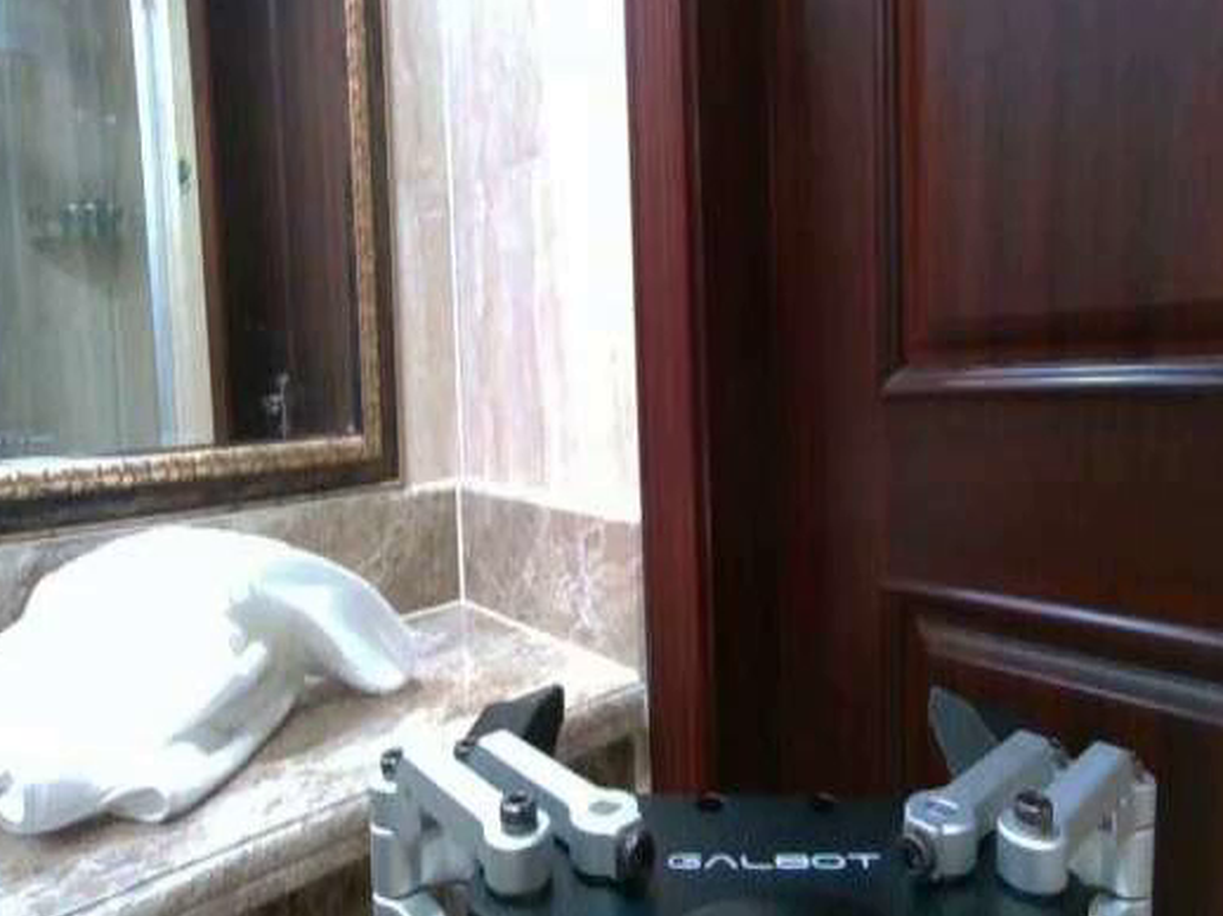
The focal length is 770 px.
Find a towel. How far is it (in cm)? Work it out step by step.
Location: (159, 671)
Opposite edges: (93, 551), (225, 782)
Span in pixels = √((225 − 93)² + (782 − 551)²) = 266 px
Physical span ≈ 21.3 cm
Depth = focal length × physical span / span in pixels = 770 × 21.3 / 266 = 61.7 cm
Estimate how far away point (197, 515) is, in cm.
78.8
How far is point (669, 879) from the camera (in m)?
0.119
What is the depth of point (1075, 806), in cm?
12.9
